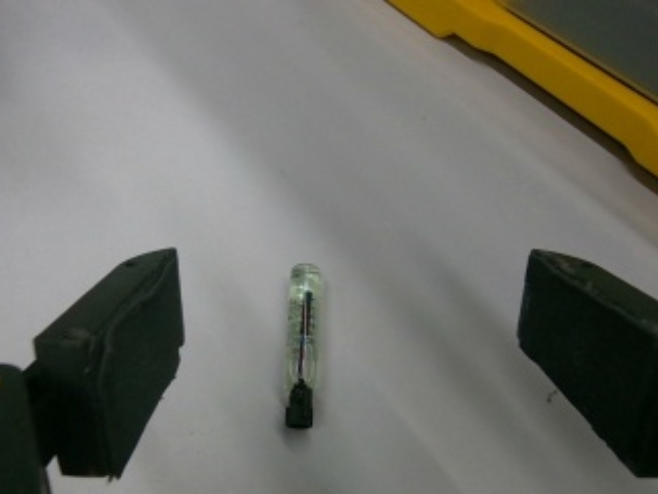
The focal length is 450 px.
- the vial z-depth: 140 mm
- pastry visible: no
